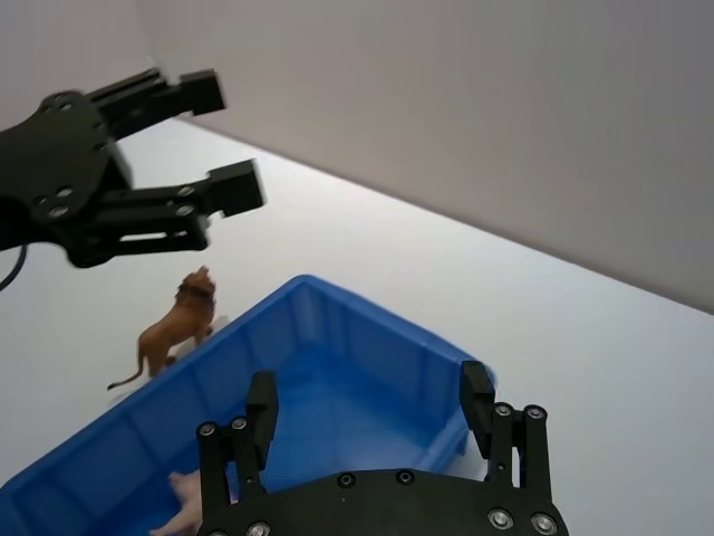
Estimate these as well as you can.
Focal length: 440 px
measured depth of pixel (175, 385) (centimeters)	29.7
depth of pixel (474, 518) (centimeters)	10.0
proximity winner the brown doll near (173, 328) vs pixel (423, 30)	brown doll near (173, 328)
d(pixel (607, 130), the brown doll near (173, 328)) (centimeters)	42.2
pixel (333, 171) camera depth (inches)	26.5
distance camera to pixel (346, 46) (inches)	21.3
